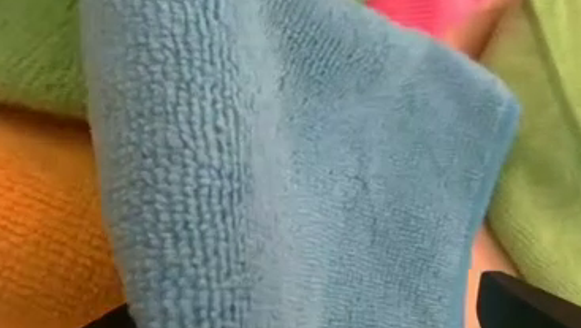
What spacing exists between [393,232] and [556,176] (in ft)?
0.294

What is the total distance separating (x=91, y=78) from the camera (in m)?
0.087

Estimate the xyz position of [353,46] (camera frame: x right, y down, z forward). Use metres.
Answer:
(0.016, -0.030, 0.135)

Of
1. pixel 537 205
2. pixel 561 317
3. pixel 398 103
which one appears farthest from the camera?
pixel 537 205

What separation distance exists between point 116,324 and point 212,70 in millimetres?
43

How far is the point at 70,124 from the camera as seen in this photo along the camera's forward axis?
0.411 feet

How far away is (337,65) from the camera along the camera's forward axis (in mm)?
132

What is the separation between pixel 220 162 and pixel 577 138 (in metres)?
0.157

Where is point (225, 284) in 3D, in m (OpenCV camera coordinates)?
(-0.010, 0.019, 0.082)

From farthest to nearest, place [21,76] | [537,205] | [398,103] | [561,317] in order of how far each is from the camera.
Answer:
[537,205]
[398,103]
[21,76]
[561,317]

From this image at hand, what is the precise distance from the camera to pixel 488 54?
0.681ft

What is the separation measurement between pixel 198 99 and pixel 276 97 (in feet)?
0.105

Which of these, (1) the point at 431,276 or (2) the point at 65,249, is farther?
(1) the point at 431,276

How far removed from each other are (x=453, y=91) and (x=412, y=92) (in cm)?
1.6

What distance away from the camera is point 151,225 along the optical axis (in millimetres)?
80

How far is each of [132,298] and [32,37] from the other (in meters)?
0.068

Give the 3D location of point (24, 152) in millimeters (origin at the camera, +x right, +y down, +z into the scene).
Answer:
(-61, -2, 119)

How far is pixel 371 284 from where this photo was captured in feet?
0.454

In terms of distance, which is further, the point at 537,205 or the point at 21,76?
the point at 537,205

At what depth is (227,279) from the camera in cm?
8.2

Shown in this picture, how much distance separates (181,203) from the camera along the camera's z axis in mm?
81

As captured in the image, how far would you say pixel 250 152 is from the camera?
90mm

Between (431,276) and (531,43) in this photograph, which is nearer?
(431,276)
